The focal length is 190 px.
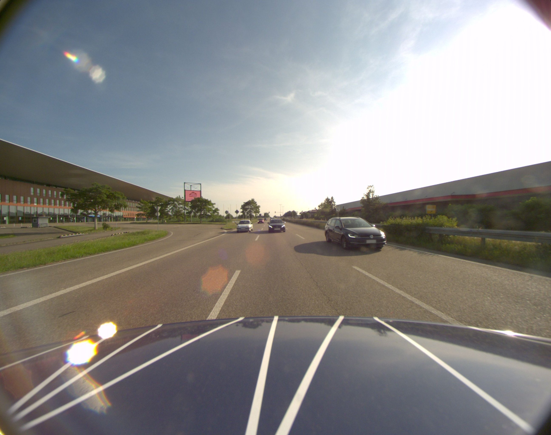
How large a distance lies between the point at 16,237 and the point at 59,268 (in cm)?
3348

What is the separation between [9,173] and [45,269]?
10631 cm

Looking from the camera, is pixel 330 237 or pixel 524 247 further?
pixel 330 237

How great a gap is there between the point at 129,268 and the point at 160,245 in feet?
23.6

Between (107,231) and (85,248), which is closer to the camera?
(85,248)

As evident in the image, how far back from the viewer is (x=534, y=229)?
2188 centimetres

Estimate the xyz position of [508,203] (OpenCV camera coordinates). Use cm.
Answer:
(3812, -264, 3183)

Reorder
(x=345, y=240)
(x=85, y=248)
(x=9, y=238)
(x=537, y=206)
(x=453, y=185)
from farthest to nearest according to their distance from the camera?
(x=453, y=185)
(x=9, y=238)
(x=537, y=206)
(x=85, y=248)
(x=345, y=240)

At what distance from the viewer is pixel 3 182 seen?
6847 centimetres

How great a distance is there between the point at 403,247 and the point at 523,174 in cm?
3856

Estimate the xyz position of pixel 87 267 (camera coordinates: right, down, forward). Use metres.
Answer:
(-7.56, 1.89, 7.73)

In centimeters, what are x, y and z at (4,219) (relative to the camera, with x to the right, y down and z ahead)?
(-9682, -8, 6889)

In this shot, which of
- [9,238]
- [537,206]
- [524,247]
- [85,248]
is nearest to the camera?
[524,247]

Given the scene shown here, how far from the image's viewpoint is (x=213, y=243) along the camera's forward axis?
530 inches

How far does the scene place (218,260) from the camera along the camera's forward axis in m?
7.99

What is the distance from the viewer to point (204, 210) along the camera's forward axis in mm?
63860

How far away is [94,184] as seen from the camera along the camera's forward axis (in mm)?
36514

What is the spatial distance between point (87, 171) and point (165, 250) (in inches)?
3929

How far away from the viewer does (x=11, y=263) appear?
856cm

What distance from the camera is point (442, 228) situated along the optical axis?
8.66m

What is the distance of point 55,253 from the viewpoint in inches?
398

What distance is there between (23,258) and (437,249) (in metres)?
19.2
